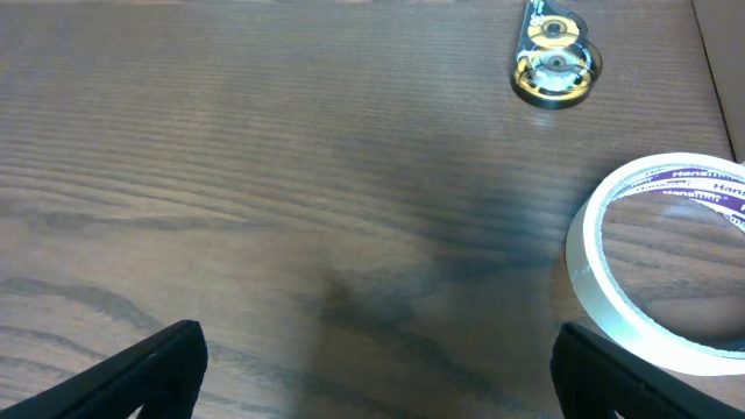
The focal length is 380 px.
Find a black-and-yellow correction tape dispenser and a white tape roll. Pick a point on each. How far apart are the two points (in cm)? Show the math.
Black-and-yellow correction tape dispenser: at (557, 57), depth ≈ 21.3 cm
White tape roll: at (702, 178), depth ≈ 16.8 cm
Offset across the image ≈ 8.5 cm
Depth offset = 21.3 − 16.8 = 4.5 cm
Straight-line distance = √(offset across the image² + depth offset²) = √(8.5² + 4.5²) = 9.6 cm
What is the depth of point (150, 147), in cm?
24.1
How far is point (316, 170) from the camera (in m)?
0.22
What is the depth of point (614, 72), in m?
0.22
